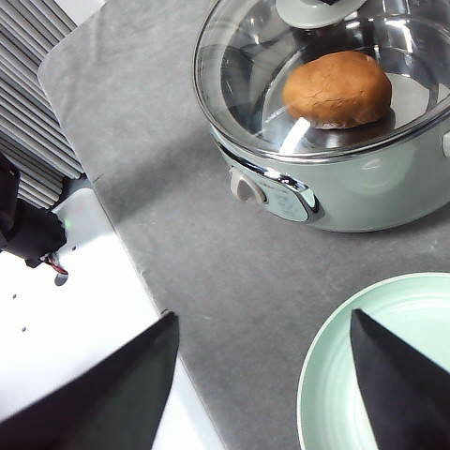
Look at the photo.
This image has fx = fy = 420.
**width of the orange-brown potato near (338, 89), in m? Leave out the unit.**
0.061

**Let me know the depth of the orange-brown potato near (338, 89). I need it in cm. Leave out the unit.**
34.2

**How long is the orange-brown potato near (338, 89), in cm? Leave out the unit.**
9.2

